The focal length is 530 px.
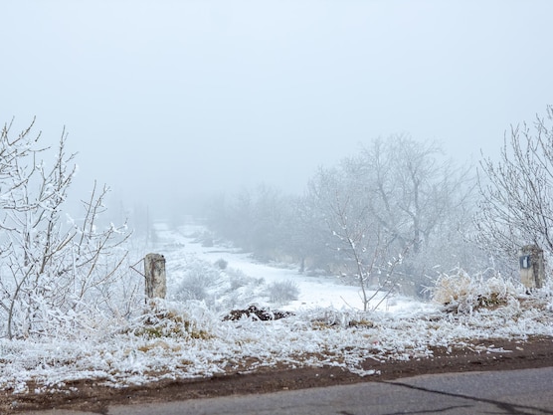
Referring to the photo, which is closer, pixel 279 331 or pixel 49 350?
pixel 49 350

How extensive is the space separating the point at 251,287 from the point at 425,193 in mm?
18611

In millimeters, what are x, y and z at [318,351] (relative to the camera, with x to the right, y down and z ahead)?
(445, 1520, 5591)

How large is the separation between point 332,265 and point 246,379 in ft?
154

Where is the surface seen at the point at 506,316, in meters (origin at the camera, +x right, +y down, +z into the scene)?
(3.29, 1.56, 7.58)

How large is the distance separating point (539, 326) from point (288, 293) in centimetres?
3403

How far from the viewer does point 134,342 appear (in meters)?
5.96

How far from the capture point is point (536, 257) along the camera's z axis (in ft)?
31.4

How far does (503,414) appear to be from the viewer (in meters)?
3.76

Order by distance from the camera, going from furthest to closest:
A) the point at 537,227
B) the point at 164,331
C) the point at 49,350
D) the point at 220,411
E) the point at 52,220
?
the point at 537,227 → the point at 52,220 → the point at 164,331 → the point at 49,350 → the point at 220,411

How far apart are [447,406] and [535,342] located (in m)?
2.69

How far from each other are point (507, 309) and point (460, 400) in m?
4.30

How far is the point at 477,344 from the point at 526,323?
147 centimetres

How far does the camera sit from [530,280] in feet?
31.3

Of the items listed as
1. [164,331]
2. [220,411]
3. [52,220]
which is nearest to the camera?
[220,411]

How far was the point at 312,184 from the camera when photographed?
205ft

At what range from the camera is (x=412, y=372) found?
192 inches

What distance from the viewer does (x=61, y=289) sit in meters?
9.61

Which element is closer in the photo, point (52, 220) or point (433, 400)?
point (433, 400)

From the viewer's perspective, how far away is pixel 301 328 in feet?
23.3

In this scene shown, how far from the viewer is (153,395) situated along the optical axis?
4217 mm

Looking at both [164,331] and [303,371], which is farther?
[164,331]

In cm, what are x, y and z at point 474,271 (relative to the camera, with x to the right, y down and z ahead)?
(1433, 460, 3834)
